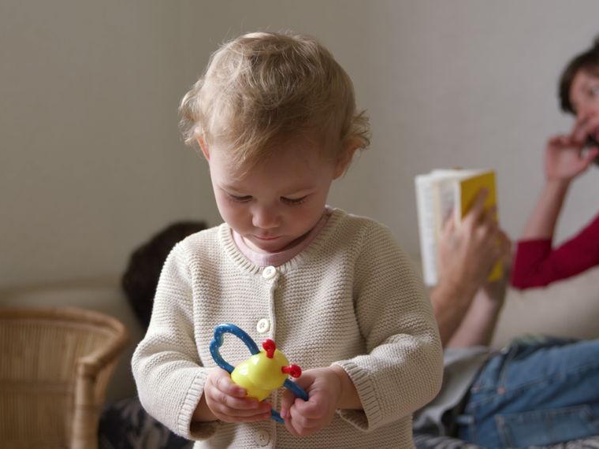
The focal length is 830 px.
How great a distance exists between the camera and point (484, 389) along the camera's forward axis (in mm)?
1629

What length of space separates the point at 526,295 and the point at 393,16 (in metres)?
0.89

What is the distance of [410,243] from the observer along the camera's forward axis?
99.5 inches

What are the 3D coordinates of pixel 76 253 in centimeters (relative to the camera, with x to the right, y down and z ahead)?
(-64, 8, 236)

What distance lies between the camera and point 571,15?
221 cm

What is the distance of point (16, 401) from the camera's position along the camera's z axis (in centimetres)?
182

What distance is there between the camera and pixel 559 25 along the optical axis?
2231mm

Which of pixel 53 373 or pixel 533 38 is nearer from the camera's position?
pixel 53 373

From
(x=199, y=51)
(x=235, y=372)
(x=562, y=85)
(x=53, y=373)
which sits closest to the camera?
(x=235, y=372)

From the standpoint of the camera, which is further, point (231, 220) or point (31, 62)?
point (31, 62)

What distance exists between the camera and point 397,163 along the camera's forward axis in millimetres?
2497

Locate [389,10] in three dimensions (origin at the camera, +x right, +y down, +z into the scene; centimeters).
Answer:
(26, -63, 244)

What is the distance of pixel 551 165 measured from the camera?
2186 mm

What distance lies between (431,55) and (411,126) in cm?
21

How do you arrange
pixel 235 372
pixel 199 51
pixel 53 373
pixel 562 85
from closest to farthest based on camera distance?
pixel 235 372
pixel 53 373
pixel 562 85
pixel 199 51

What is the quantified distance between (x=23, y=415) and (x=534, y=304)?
49.2 inches

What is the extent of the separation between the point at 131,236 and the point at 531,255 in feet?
3.86

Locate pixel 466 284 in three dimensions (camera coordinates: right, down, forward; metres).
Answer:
(0.34, 0.12, 1.72)

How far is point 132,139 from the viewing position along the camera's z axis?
2511mm

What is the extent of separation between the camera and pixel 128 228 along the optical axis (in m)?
2.52

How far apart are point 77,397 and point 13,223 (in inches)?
30.8

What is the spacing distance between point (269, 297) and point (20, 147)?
1.46 metres

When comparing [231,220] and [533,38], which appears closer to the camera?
[231,220]
